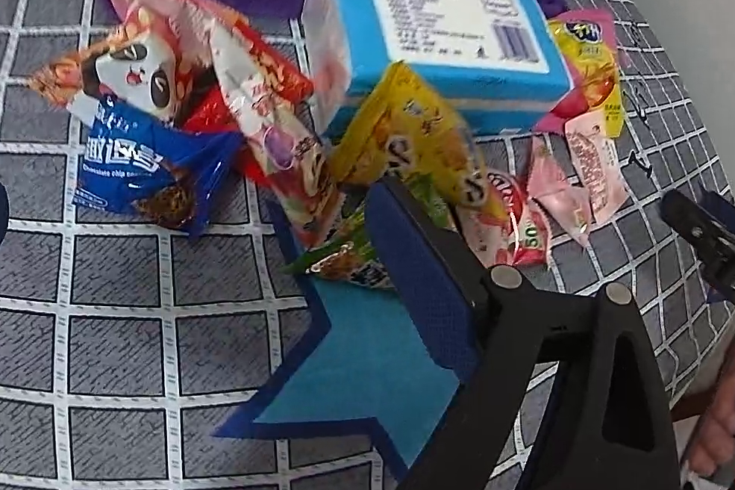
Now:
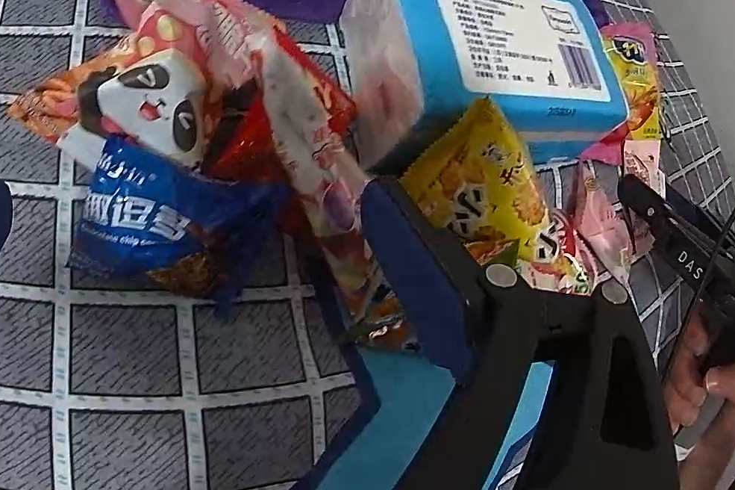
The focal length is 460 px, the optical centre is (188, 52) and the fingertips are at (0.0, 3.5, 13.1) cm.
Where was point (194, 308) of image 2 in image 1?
[172, 238]
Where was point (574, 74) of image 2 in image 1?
[507, 49]
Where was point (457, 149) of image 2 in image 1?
[384, 108]
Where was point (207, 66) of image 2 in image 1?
[177, 45]
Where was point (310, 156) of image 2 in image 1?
[251, 106]
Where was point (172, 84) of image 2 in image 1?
[149, 56]
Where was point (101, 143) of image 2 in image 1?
[97, 102]
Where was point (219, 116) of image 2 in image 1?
[191, 87]
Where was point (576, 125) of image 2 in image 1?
[517, 95]
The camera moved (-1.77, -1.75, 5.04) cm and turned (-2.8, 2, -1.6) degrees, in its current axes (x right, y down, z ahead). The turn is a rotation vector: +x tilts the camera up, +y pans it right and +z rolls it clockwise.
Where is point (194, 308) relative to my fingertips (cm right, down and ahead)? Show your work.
In image 1: (172, 238)
Lens distortion: too large to triangulate
Depth by eye ≈ 14.1 cm
Right of the camera ≈ 0.2 cm
Down from the camera ≈ 8.8 cm
From the fingertips = (right, down, depth) - fingertips = (0.2, 8.8, 14.1) - (0.0, 3.5, 13.1) = (0.2, 5.3, 1.0) cm
Between the fingers? no
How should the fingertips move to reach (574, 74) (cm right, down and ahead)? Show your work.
In image 1: (507, 49)
Lens distortion: too large to triangulate
Depth by eye ≈ 16.0 cm
Right of the camera ≈ 18.3 cm
Down from the camera ≈ 1.0 cm
From the fingertips = (right, down, depth) - fingertips = (18.3, 1.0, 16.0) - (0.0, 3.5, 13.1) = (18.3, -2.5, 2.9) cm
Between the fingers? no
